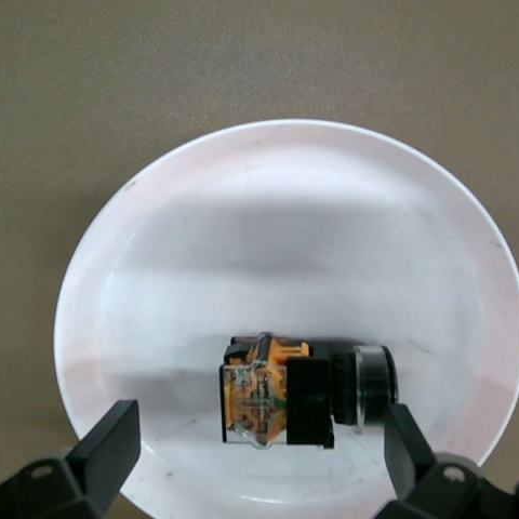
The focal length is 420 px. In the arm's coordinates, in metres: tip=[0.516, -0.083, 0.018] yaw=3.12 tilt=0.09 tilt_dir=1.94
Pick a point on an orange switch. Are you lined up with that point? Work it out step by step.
Orange switch: pixel (291, 394)
Spot straight below the gripper: (266, 413)
Offset right in the picture ≈ 0.010 m
Offset up in the picture ≈ 0.012 m
Picture right, in the arm's axes = (cos(yaw), sin(yaw)) = (cos(3.12), sin(3.12)) = (-1.000, 0.022)
Picture up, in the arm's axes = (-sin(yaw), cos(yaw)) = (-0.022, -1.000)
Move = offset right × picture right + offset up × picture up = 0.010 × (-1.000, 0.022) + 0.012 × (-0.022, -1.000) = (-0.010, -0.012) m
Target = tip + move = (0.516, -0.083) + (-0.010, -0.012) = (0.506, -0.095) m
Length of the move = √((-0.010)² + (-0.012)²) = 0.016 m
Lined up (within 0.02 m)? 0.016 < 0.02, so yes
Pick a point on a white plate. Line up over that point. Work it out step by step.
White plate: pixel (269, 215)
Spot straight below the gripper: (266, 413)
Offset right in the picture ≈ 0.003 m
Offset up in the picture ≈ 0.076 m
Picture right, in the arm's axes = (cos(yaw), sin(yaw)) = (cos(3.12), sin(3.12)) = (-1.000, 0.022)
Picture up, in the arm's axes = (-sin(yaw), cos(yaw)) = (-0.022, -1.000)
Move = offset right × picture right + offset up × picture up = 0.003 × (-1.000, 0.022) + 0.076 × (-0.022, -1.000) = (-0.005, -0.076) m
Target = tip + move = (0.516, -0.083) + (-0.005, -0.076) = (0.511, -0.159) m
Length of the move = √((-0.005)² + (-0.076)²) = 0.076 m
Lined up before the move (within 0.02 m)? 0.076 ≥ 0.02, so no
